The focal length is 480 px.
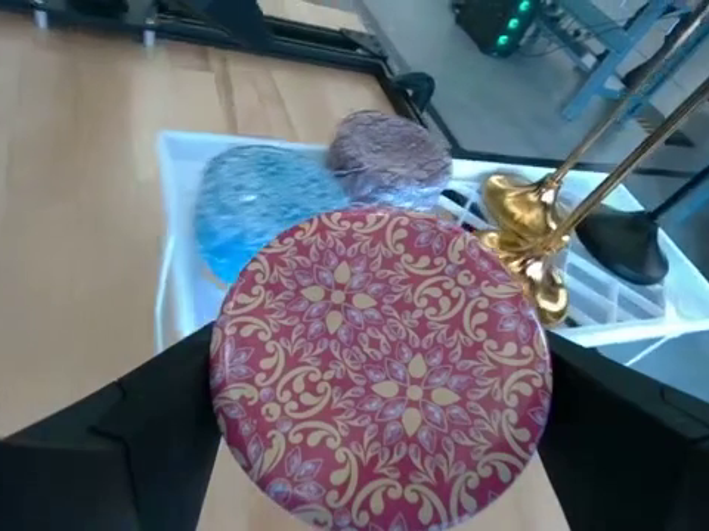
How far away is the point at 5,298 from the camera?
0.299 meters

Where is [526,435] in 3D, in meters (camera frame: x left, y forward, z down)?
(-0.028, 0.078, 0.028)

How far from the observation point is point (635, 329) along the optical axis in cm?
27.8

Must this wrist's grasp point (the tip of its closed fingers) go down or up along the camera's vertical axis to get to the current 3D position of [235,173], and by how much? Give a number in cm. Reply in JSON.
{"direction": "up", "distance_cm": 5.4}

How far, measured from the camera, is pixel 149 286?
34.5 centimetres

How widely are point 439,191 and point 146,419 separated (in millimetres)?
187

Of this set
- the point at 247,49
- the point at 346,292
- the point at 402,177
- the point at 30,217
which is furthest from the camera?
the point at 247,49

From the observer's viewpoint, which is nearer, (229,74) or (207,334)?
(207,334)

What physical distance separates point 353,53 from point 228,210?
57.8 cm

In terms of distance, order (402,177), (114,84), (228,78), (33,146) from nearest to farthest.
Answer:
(402,177) → (33,146) → (114,84) → (228,78)

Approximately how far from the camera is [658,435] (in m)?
0.066

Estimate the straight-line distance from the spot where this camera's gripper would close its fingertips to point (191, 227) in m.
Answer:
0.121

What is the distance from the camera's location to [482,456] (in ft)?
0.252

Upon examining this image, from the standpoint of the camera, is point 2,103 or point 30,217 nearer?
point 30,217

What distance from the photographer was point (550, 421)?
0.090m

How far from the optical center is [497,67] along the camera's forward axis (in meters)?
3.351

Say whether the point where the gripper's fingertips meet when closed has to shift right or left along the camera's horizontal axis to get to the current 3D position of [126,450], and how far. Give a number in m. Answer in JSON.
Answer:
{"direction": "left", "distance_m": 0.034}

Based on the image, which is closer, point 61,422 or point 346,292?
point 61,422

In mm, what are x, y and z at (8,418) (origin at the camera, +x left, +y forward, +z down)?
(196, 260, 87)

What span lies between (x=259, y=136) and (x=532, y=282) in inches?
13.80

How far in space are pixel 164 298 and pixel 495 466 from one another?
1.025ft

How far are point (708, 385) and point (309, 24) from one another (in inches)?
80.40

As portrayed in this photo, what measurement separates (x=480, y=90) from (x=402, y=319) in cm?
320.1

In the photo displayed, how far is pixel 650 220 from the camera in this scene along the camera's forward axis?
0.320 metres

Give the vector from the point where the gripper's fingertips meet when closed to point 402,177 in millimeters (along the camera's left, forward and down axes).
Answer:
(-17, 113, -59)

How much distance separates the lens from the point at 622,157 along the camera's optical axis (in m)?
3.092

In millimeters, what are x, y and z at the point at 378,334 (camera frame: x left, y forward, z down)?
(-4, 87, 12)
